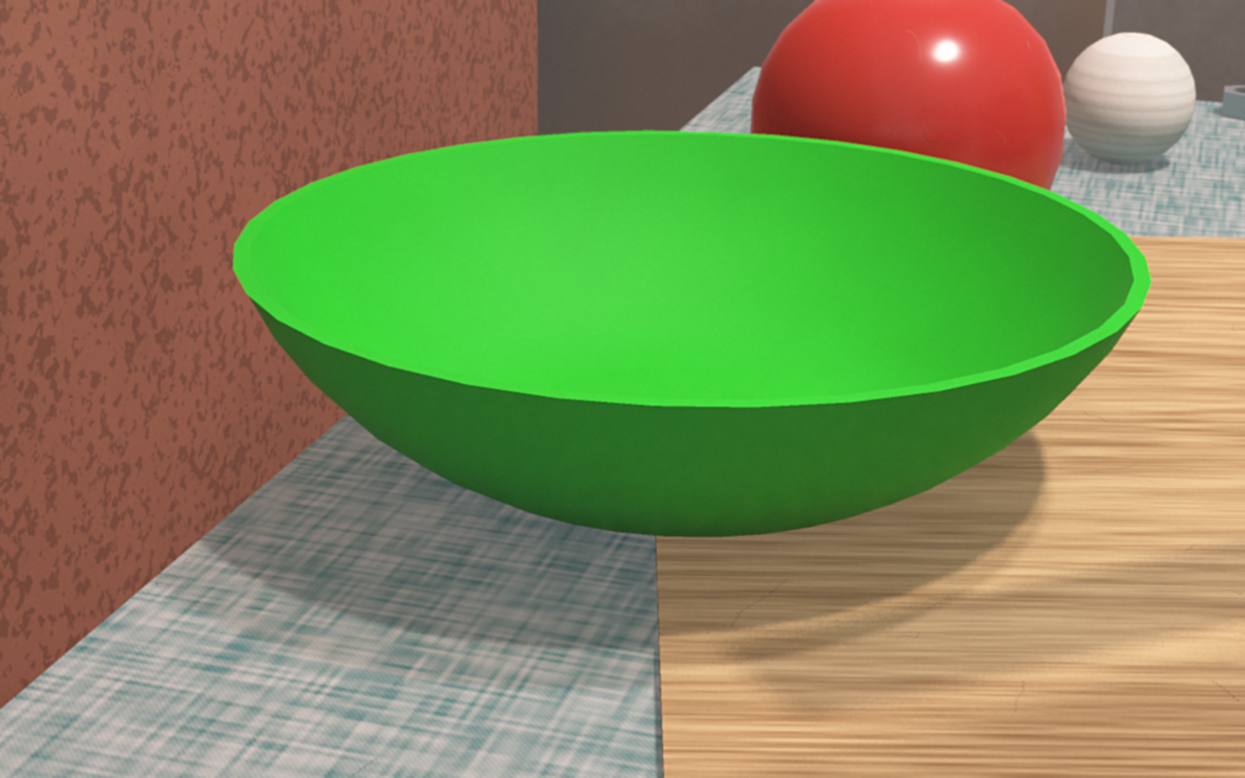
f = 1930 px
Operator: How far back from the lens is the bowl seen at <690, 317>?
(A) 0.422 meters (B) 1.403 meters (C) 0.232 meters (D) 0.770 meters
Robot: A
Operator: For this image, determine the depth of the ball seen at <1128, 98>.
(A) 1.871 meters (B) 1.261 meters (C) 0.572 meters (D) 0.850 meters
Robot: C
Operator: please estimate depth for the spot at <1022, 97>
(A) 0.896 meters (B) 0.448 meters
Robot: B
Operator: If you measured from the camera, would the spot at <999, 754> or the spot at <818, 330> be closer?
(A) the spot at <818, 330> (B) the spot at <999, 754>
Robot: B
Operator: What depth does the camera see the spot at <653, 300> at?
(A) 1.043 meters (B) 0.666 meters (C) 0.425 meters
Robot: C
Operator: distance the ball seen at <1128, 98> and the spot at <653, 300>
(A) 0.932 meters (B) 0.104 meters (C) 0.449 meters (D) 0.216 meters
Robot: D
Operator: Quick one: depth of the spot at <186, 180>?
(A) 1.085 meters (B) 4.992 meters (C) 2.327 meters (D) 0.506 meters
Robot: D
